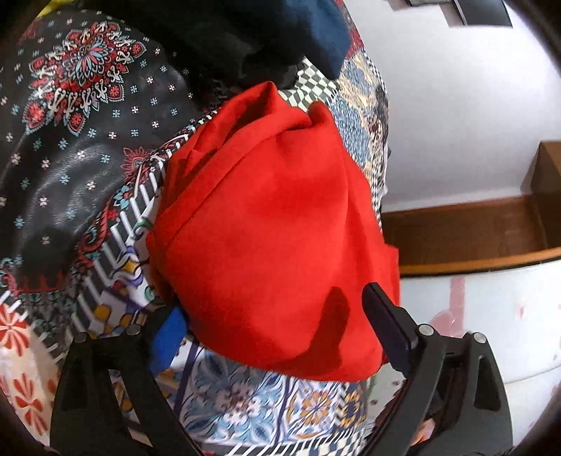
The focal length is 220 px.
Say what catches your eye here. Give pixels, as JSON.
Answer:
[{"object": "dark floral-print cloth", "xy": [77, 133]}]

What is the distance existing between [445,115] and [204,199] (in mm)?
1787

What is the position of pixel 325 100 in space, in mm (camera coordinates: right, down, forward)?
(67, -187, 276)

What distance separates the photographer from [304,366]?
0.096 metres

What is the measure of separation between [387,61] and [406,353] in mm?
1546

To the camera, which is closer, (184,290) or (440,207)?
(184,290)

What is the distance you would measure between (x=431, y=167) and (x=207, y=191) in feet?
6.828

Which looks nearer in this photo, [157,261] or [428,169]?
[157,261]

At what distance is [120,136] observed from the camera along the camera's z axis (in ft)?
0.347

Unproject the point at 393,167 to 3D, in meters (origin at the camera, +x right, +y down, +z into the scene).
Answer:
(1.038, -0.543, 1.748)

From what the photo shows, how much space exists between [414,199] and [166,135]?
7.928 feet

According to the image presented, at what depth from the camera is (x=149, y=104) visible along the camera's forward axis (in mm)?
121

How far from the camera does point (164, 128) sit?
12.8cm

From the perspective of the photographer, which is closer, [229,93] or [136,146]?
[136,146]

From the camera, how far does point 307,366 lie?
96 mm

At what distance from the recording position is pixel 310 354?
98mm

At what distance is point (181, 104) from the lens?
5.44 inches

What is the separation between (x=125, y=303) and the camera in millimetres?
81
